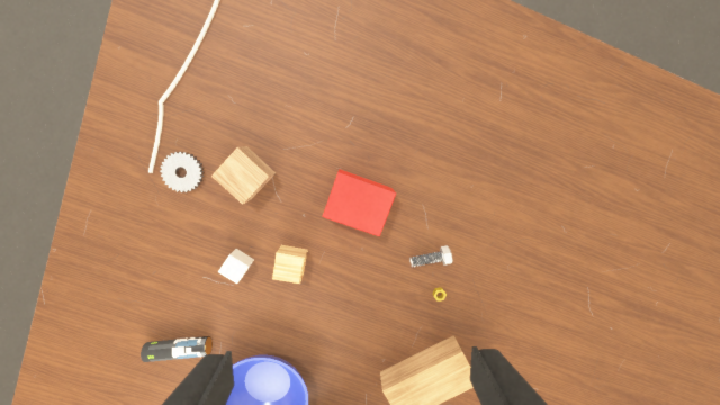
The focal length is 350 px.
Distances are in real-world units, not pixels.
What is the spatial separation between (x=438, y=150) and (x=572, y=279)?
0.22 meters

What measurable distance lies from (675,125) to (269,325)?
0.49 metres

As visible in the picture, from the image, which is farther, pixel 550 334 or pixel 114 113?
pixel 550 334

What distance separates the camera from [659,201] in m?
0.39

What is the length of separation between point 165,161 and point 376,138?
21.7 centimetres

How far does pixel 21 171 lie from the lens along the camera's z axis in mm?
1074

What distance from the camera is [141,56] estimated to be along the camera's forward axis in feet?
1.14

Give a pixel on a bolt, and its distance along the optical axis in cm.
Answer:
(433,258), 37.8 cm

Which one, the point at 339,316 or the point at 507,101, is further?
the point at 339,316

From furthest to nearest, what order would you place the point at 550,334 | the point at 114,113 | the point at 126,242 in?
the point at 550,334
the point at 126,242
the point at 114,113

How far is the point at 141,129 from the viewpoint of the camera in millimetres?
360

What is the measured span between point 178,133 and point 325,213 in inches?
6.92

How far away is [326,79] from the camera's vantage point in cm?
35.6

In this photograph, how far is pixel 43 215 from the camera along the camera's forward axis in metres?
1.10

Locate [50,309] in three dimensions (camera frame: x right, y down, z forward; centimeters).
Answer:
(-34.6, 12.0, 39.1)

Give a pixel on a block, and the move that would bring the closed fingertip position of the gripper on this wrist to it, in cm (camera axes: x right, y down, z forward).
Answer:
(359, 203), offset (0.1, -4.3, 24.5)

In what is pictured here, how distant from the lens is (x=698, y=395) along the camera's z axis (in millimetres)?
434

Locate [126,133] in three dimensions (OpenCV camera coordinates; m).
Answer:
(-0.240, -0.071, 0.360)

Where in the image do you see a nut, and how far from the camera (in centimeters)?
(439, 297), 39.8 centimeters

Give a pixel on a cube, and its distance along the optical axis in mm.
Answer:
(289, 263), 359 mm

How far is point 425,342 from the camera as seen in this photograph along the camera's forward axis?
0.41 meters

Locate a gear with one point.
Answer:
(174,176)
